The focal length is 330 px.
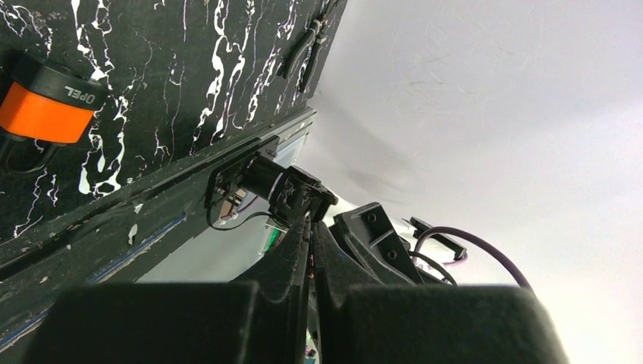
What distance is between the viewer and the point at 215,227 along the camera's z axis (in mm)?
545

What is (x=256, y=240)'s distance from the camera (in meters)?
0.881

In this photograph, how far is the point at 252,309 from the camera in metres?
0.035

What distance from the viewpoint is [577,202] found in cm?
64.0

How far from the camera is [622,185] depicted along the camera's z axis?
1.982ft

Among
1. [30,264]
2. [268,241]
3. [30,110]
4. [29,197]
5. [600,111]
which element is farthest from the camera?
[268,241]

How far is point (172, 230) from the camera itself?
0.420 m

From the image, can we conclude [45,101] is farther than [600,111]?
No

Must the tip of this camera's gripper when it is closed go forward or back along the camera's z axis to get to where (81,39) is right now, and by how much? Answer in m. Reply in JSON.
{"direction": "forward", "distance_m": 0.047}

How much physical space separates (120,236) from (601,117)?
76.7 centimetres

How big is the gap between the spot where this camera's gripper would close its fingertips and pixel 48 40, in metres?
0.179

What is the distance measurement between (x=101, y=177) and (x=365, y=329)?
0.296 m

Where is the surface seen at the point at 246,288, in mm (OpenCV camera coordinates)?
(-7, 11, 36)

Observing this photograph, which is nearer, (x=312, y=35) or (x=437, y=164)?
(x=312, y=35)

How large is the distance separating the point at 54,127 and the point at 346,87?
0.597 metres

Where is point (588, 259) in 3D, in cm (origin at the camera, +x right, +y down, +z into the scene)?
(57.1, 15.6, 67.6)

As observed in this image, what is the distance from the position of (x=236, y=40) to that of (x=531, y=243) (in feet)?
2.346

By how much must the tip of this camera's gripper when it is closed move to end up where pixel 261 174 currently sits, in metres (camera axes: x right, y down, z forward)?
(-0.083, -0.035, 0.370)

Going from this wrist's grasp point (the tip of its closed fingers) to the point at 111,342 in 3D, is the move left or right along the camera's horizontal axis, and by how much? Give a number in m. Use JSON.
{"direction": "left", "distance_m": 0.017}

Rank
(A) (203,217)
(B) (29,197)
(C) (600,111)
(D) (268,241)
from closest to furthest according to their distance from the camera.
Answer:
(B) (29,197) < (A) (203,217) < (C) (600,111) < (D) (268,241)

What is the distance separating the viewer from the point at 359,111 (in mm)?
724

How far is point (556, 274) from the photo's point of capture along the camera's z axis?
71.3 cm

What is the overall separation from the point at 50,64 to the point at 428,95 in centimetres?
62.1

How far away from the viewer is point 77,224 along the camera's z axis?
271mm

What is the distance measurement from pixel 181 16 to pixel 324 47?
0.409 metres

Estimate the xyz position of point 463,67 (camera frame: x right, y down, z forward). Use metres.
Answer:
(0.282, -0.223, 0.620)

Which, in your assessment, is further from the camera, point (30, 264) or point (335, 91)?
point (335, 91)
